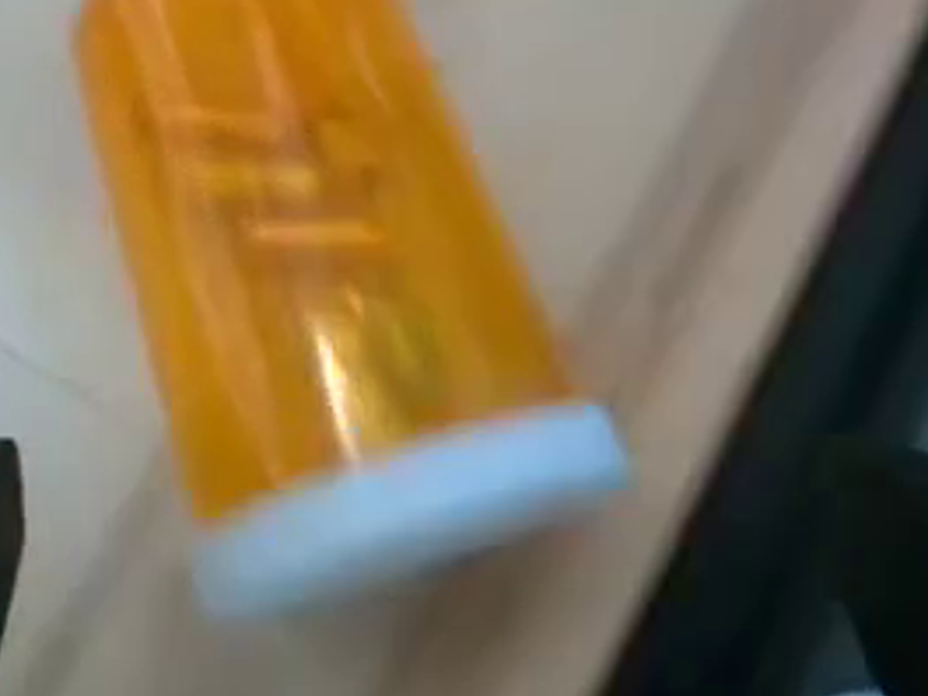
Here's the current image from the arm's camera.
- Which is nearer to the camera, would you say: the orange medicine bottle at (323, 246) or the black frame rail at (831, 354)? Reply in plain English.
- It's the orange medicine bottle.
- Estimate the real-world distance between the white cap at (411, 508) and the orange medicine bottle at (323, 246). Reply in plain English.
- Straight line: 26 millimetres.
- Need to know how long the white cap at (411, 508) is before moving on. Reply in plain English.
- I'd say 41 millimetres.
